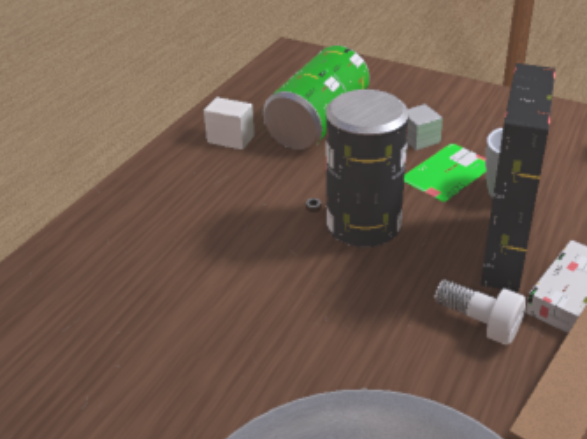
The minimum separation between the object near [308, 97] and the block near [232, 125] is 1.4cm.
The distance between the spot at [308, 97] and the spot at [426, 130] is 12.4cm.
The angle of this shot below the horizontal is 39 degrees.
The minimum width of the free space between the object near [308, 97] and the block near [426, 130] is 5.4cm.
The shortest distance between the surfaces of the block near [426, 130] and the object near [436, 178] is 1.0cm.
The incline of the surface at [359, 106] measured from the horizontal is 0 degrees.
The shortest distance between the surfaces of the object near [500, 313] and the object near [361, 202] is 7.8cm.
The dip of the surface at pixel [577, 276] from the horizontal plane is 0 degrees.
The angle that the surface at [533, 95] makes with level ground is 0 degrees.
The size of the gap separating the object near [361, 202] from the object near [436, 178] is 4.3cm.
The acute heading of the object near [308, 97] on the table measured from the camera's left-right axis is 61 degrees.
